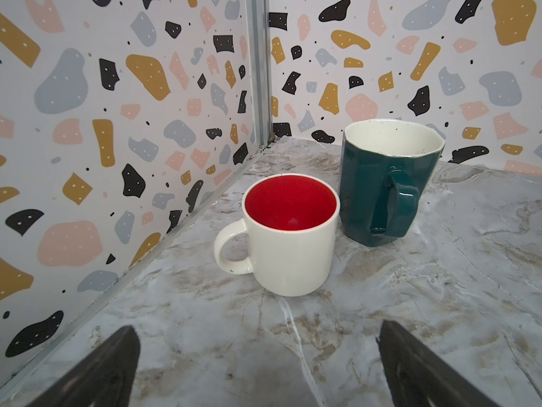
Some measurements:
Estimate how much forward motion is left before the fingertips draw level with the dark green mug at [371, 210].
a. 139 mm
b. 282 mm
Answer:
a. 139 mm
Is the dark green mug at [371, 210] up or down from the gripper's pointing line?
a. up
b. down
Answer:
b. down
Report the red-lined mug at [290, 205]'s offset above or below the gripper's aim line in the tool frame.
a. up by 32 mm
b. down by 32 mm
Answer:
b. down by 32 mm
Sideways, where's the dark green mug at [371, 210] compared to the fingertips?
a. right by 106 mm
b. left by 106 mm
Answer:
a. right by 106 mm
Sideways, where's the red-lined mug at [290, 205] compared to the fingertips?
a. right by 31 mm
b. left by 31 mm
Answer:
a. right by 31 mm
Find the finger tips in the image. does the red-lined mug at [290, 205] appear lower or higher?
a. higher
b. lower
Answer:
a. higher
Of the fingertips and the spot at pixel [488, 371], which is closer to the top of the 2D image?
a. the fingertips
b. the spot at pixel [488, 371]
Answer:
a. the fingertips
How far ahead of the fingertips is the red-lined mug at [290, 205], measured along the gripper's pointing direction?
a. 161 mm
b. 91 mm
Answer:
a. 161 mm
